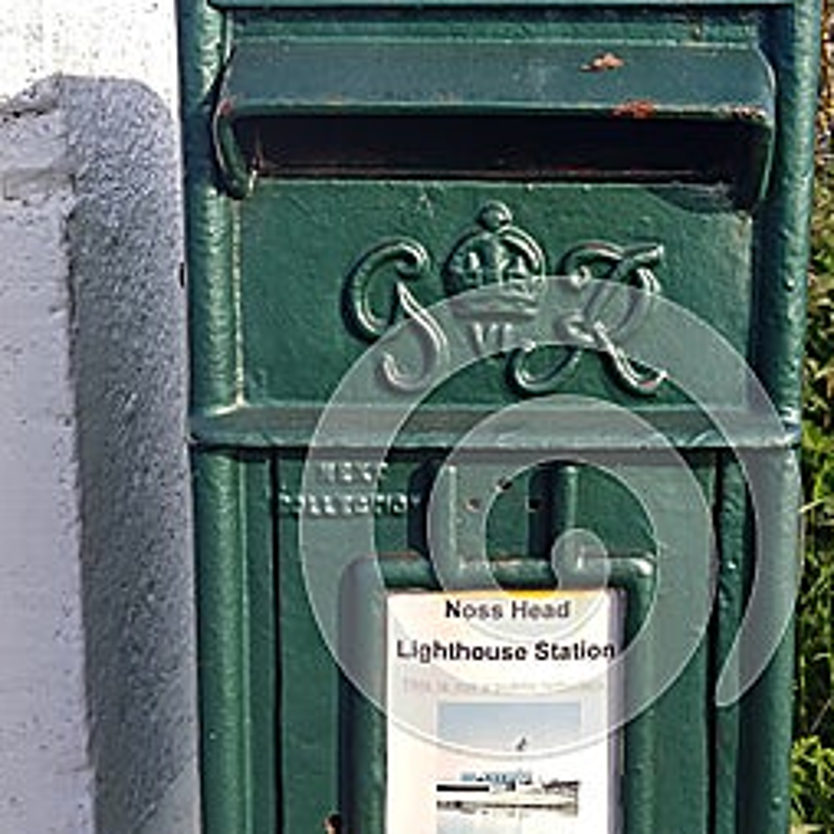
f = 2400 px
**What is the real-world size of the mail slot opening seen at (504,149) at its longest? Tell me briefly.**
7.9 inches end to end.

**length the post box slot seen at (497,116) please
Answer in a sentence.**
That's around 8.0 inches.

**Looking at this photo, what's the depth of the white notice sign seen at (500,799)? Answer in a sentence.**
I'd estimate 37.3 inches.

